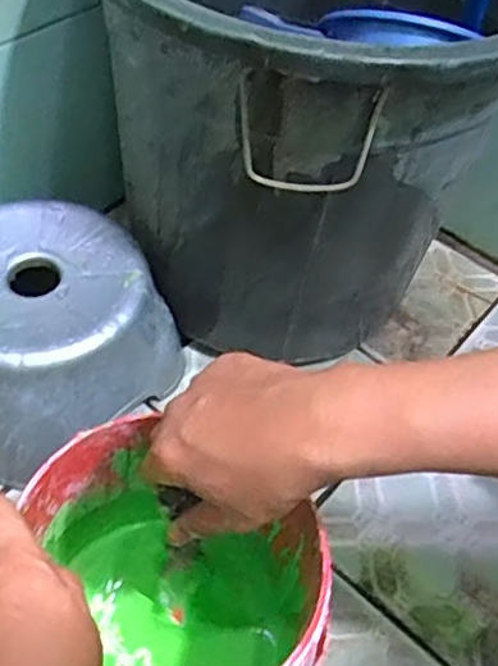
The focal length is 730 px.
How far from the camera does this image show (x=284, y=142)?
1.609 ft

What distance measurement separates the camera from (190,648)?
55.5 centimetres

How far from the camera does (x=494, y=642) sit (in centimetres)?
60.4

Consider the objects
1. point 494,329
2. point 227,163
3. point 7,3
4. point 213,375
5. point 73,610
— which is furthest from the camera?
point 494,329

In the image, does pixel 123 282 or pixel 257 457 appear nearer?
pixel 257 457

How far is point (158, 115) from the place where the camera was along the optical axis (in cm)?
53.6

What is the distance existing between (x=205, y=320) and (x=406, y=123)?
0.297 m

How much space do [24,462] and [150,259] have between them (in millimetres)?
207

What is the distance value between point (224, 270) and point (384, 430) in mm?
329

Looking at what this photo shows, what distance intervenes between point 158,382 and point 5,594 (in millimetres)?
359

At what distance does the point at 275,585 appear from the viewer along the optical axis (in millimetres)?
549

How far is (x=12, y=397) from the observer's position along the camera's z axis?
22.52 inches

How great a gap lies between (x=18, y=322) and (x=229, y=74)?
0.264 m

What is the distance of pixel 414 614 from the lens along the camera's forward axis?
1.997ft

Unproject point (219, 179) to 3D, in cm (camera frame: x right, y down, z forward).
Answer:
(-2.2, -11.6, 54.6)

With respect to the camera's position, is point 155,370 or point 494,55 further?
point 155,370

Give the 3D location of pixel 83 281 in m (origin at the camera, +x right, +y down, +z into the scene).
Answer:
(-0.140, -0.044, 0.616)

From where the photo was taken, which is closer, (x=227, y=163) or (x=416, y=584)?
(x=227, y=163)

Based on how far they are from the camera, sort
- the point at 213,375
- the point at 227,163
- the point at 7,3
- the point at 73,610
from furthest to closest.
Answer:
the point at 7,3, the point at 227,163, the point at 213,375, the point at 73,610

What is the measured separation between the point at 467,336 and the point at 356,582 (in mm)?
303

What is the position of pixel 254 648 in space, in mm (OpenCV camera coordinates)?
(3, 225, 547)

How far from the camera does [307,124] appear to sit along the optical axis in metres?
0.472

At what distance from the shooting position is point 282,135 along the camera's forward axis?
1.593ft
